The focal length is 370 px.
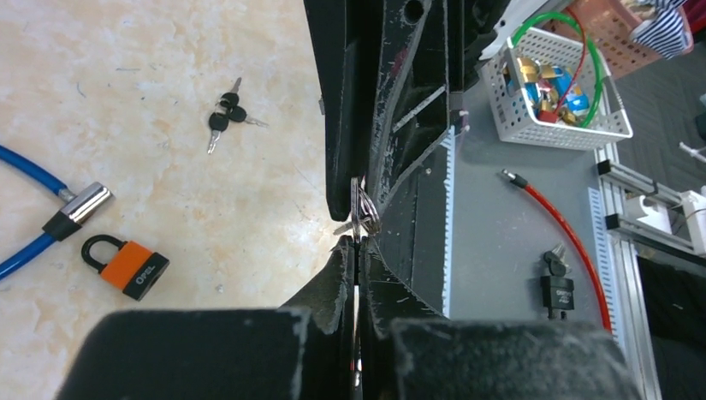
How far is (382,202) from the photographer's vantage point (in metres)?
0.141

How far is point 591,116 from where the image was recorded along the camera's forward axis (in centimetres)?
75.1

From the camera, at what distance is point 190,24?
0.478m

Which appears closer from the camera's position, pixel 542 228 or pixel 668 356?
pixel 542 228

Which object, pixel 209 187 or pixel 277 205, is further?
pixel 277 205

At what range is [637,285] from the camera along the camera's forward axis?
2.335 feet

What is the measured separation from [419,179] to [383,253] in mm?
134

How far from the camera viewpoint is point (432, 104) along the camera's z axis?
0.585 ft

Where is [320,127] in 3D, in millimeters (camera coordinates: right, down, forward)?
(-45, -101, 514)

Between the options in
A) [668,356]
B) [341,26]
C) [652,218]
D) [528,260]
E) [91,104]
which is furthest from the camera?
[652,218]

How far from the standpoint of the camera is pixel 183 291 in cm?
37.9

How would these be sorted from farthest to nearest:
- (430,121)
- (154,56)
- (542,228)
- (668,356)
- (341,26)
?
(668,356), (542,228), (154,56), (430,121), (341,26)

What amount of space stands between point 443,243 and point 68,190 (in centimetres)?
44.9

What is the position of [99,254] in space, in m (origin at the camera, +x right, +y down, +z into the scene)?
(-0.245, 0.053, 0.357)

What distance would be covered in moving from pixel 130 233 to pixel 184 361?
40.3 centimetres

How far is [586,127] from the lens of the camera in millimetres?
752

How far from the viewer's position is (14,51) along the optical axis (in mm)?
381

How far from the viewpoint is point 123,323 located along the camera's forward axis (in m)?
0.034

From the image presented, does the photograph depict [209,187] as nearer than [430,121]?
No

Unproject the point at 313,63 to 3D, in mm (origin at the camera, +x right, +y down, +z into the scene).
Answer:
(-58, -201, 544)

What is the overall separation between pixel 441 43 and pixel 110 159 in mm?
371

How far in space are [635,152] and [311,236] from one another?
125.36 inches

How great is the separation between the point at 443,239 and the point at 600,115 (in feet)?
1.717
